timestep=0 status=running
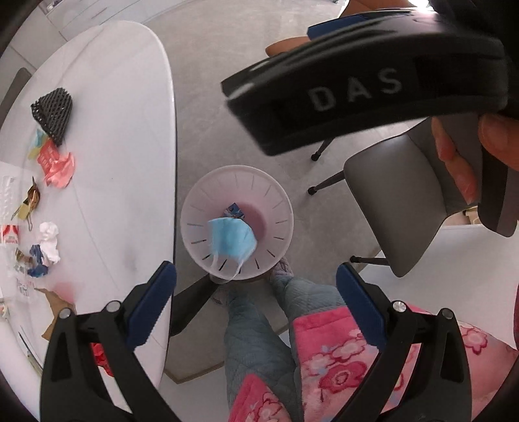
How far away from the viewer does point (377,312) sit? Approximately 63 millimeters
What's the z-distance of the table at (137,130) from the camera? Approximately 209 millimeters
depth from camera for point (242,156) Approximately 973 millimeters
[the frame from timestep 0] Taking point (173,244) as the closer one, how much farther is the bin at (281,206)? Approximately 275 millimeters
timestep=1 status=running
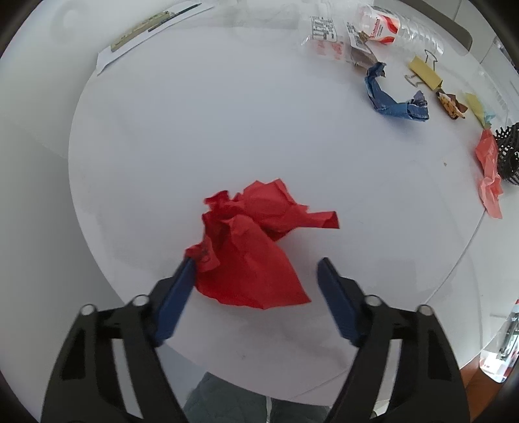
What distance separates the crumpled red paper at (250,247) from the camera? Approximately 93 millimeters
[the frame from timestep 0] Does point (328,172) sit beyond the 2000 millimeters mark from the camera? No
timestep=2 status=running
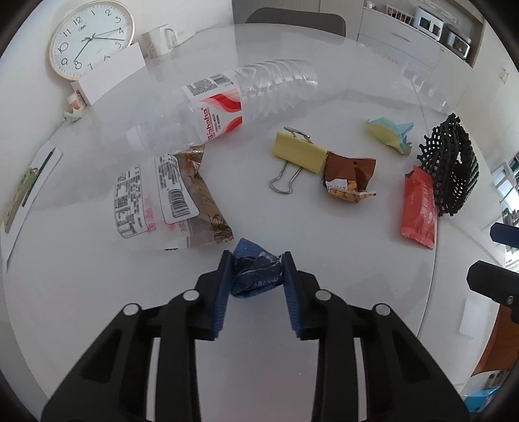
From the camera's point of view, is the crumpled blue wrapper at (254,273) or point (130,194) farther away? Point (130,194)
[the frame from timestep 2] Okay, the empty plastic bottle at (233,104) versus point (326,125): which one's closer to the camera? The empty plastic bottle at (233,104)
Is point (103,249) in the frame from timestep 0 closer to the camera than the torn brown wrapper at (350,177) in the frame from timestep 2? No
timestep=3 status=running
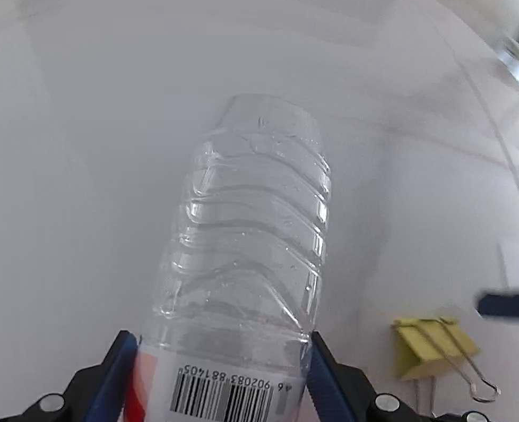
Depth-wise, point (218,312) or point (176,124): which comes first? Point (218,312)
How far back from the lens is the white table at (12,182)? Approximately 142 millimeters
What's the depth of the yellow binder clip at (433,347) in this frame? Approximately 139 millimeters
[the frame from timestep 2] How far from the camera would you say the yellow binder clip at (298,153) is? Approximately 175 millimeters
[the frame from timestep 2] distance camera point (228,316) Approximately 128 millimeters
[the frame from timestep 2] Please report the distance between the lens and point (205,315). Approximately 69 millimeters
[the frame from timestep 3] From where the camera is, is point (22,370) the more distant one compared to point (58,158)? No
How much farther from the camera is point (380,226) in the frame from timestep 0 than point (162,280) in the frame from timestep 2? 363 millimeters
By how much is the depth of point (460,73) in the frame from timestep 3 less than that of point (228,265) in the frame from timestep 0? 179 millimeters
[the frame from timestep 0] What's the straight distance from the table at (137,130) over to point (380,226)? Approximately 619 millimeters
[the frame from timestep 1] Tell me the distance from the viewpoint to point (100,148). Approximately 174 millimeters
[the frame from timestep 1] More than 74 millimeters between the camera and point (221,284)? Yes
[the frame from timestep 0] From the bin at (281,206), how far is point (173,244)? Approximately 318 millimeters
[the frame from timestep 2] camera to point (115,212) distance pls Approximately 125 millimeters
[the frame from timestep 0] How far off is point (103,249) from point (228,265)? Approximately 324 millimeters
